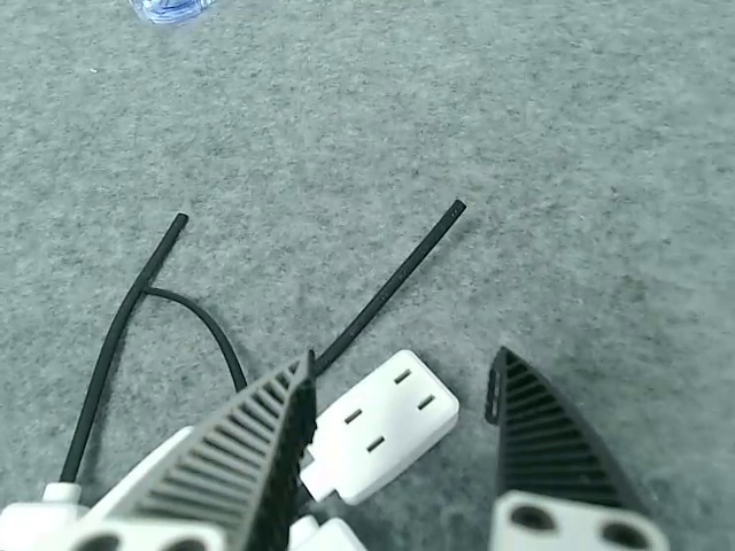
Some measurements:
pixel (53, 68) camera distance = 34.4 cm
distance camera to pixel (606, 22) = 30.7 cm
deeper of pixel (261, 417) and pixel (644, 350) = pixel (644, 350)
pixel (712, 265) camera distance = 21.3 cm
